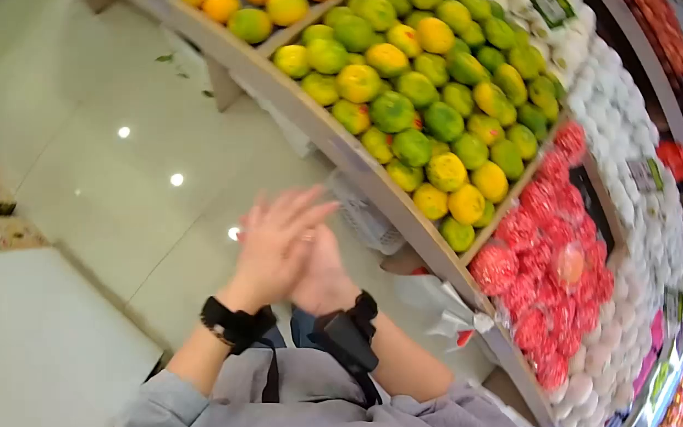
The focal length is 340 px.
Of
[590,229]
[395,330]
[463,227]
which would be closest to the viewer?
[395,330]

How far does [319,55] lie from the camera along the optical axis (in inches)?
22.56

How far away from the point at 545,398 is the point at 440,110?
825 mm

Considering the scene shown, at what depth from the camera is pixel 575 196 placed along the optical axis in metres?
0.731

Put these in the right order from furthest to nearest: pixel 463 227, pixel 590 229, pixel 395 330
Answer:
pixel 590 229 → pixel 463 227 → pixel 395 330

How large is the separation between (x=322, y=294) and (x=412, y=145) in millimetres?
371

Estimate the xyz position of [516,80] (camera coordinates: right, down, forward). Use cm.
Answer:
(39.6, -31.0, 64.2)

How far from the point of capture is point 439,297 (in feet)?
2.651

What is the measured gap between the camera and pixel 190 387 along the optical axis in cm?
29.4

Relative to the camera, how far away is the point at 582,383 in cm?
76.0

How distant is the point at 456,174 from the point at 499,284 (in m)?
0.251

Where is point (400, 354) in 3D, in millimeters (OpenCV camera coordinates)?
(66, 141, 325)

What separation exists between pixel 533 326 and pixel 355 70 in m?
0.667

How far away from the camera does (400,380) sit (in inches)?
12.81

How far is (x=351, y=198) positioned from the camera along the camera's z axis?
114.2 cm

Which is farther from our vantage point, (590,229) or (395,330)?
(590,229)

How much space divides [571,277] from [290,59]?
0.766 meters

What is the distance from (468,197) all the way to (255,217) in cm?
42.4

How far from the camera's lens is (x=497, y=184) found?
64.5 cm

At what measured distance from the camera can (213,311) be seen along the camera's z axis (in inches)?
13.10

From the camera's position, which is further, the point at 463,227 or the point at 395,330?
the point at 463,227

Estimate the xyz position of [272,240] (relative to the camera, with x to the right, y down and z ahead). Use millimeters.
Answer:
(-76, 30, 363)
